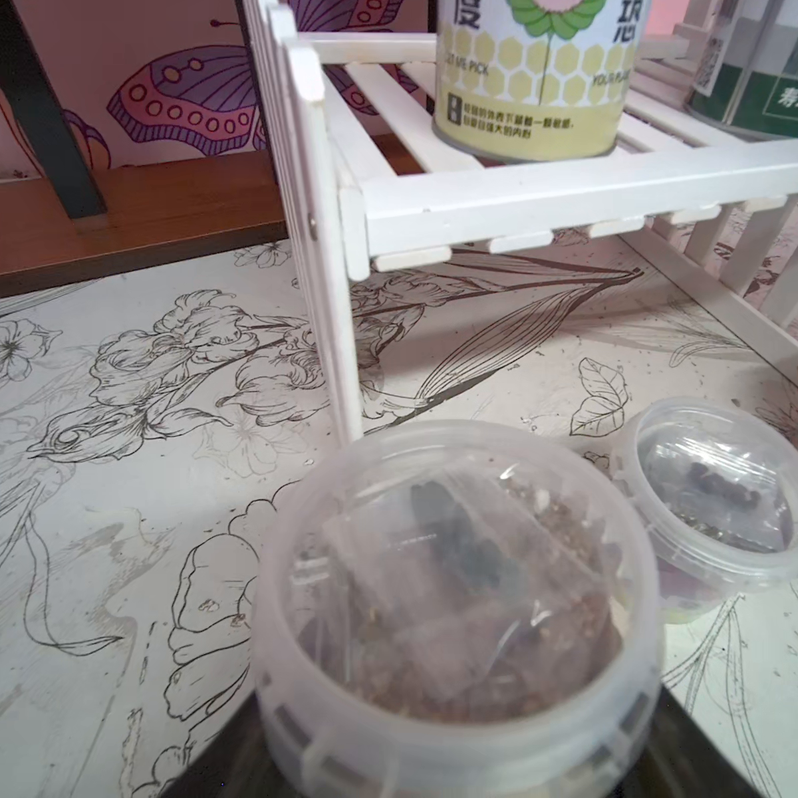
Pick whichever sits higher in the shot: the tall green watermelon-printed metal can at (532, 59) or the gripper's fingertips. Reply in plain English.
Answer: In the shot, the tall green watermelon-printed metal can at (532, 59) appears higher than the gripper's fingertips.
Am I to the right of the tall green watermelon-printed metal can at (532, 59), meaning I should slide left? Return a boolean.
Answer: False
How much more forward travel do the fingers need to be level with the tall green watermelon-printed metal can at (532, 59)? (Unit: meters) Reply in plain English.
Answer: In the pointing direction, the distance still to close between the jaws and the tall green watermelon-printed metal can at (532, 59) is 0.103 meters.
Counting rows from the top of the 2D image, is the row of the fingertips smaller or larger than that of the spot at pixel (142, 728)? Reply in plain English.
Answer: The row number is smaller for the fingertips.
